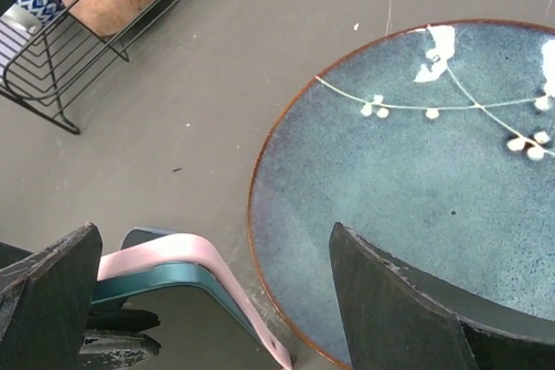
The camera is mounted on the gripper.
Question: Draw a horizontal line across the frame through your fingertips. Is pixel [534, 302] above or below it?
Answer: below

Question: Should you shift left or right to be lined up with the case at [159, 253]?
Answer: left

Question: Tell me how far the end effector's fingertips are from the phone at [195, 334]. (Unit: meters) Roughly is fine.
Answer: 0.05 m

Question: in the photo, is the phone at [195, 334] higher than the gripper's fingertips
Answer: no

